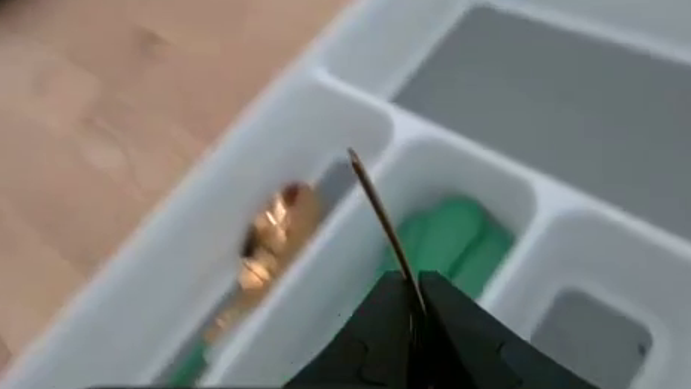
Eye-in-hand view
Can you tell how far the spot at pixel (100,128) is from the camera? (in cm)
30.4
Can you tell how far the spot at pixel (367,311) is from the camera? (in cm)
8.2
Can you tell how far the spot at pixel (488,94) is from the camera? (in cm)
22.7
